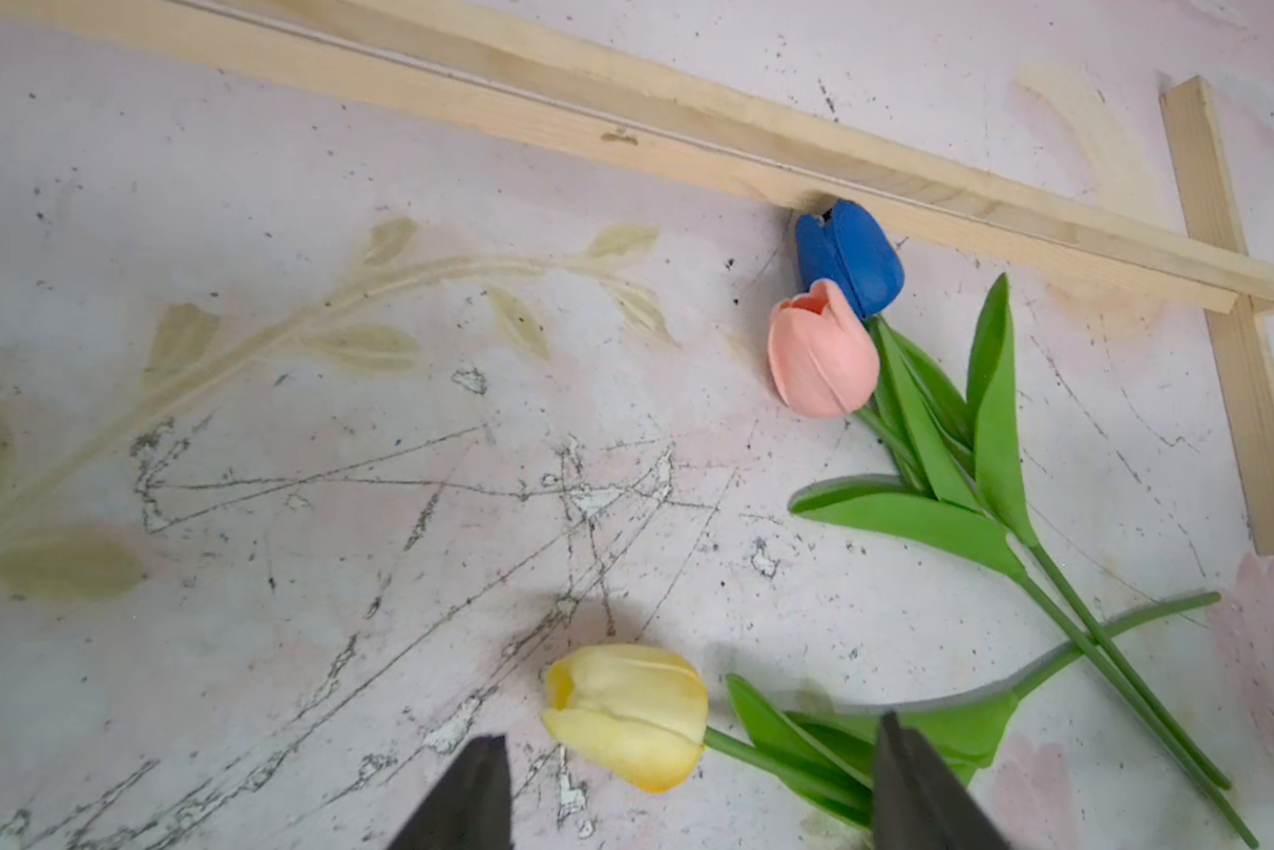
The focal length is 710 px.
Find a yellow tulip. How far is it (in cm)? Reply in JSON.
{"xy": [628, 700], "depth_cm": 17.9}
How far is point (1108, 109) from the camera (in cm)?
42.3
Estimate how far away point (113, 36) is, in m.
0.17
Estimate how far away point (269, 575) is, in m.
0.17
